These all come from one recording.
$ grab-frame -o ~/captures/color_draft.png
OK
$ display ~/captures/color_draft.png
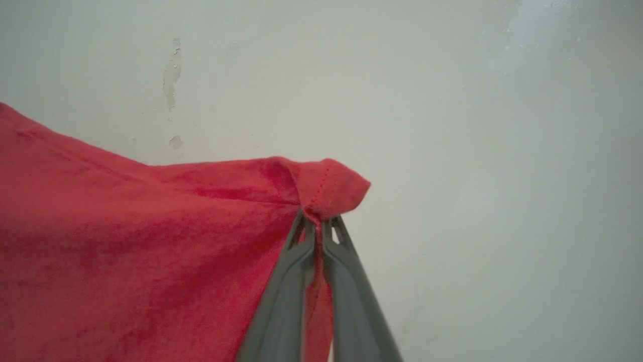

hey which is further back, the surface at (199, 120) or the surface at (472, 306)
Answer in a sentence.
The surface at (199, 120) is the farther one.
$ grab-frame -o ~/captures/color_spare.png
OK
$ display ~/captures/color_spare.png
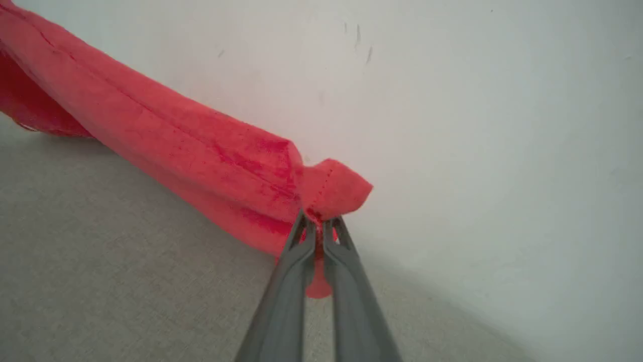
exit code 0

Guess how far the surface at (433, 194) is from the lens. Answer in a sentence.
The camera is 31.5 centimetres from the surface at (433, 194).
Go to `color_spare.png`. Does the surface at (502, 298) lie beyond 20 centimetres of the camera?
yes
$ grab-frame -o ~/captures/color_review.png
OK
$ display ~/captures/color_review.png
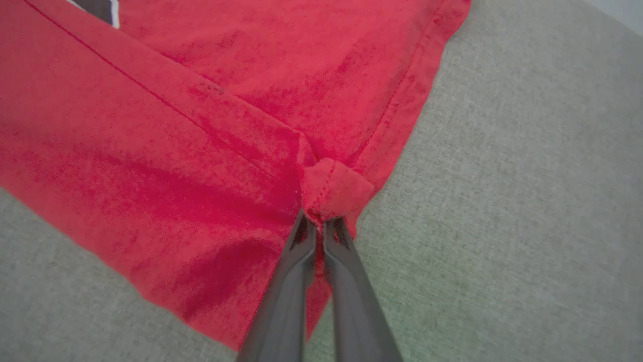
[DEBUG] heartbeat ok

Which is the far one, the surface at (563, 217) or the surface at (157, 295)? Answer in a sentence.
The surface at (563, 217) is further.
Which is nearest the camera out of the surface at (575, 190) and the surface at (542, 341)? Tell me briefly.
Looks like the surface at (542, 341).
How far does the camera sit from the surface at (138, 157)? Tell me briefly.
Close to 9.9 centimetres.
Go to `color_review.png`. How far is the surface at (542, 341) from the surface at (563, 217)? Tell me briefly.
Looks like 6.1 centimetres.
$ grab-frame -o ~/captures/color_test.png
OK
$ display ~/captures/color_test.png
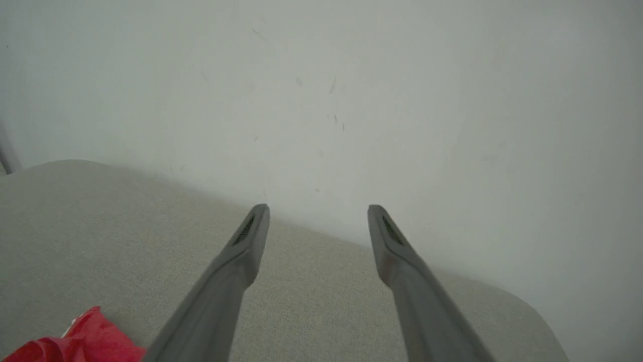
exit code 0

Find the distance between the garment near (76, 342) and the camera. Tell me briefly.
About 22.1 centimetres.
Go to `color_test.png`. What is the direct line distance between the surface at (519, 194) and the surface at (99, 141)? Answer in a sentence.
I'd say 95.6 centimetres.
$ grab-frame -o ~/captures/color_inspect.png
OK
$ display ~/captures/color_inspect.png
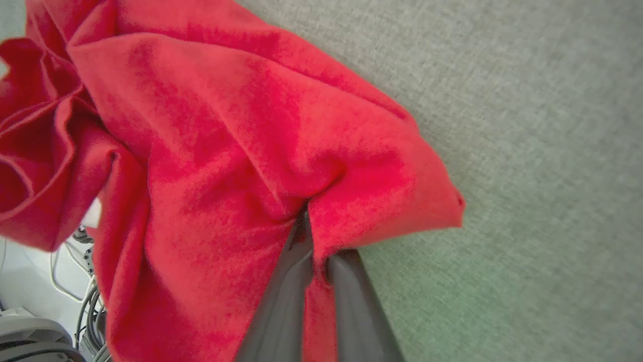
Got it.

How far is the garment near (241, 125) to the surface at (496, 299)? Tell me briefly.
Roughly 11.6 centimetres in a straight line.
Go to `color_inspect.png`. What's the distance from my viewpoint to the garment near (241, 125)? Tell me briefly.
Estimated at 9.2 centimetres.
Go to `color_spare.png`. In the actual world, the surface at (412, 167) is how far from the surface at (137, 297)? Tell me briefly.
About 30.4 centimetres apart.
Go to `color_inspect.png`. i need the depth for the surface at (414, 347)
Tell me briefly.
Approximately 10.4 centimetres.
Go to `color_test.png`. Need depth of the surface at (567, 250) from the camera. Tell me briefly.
44.3 centimetres from the camera.
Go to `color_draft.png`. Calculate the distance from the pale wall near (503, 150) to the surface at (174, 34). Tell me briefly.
Just about 43.8 centimetres.
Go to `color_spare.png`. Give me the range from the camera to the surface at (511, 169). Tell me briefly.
Maybe 25.8 centimetres.
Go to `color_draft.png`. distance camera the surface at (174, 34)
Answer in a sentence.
The camera is 32.4 centimetres from the surface at (174, 34).
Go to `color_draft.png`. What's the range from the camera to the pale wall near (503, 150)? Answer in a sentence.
The pale wall near (503, 150) sits about 27.9 centimetres away.
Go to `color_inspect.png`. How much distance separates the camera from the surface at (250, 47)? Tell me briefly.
Depth: 10.1 centimetres.
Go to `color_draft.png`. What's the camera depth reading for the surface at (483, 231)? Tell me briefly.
Roughly 27.5 centimetres from the viewpoint.
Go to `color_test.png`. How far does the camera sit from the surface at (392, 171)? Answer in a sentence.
It's 46.5 centimetres away.
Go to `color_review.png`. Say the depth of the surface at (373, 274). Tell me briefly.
Maybe 10.5 centimetres.
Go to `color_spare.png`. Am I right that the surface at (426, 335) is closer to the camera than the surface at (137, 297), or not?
no
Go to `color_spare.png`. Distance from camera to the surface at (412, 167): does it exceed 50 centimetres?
no
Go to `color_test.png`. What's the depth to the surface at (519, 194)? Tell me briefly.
Looks like 42.7 centimetres.
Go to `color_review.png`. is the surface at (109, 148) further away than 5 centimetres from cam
yes
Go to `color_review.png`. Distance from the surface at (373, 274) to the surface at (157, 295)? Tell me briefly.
About 8.5 centimetres, straight-line.
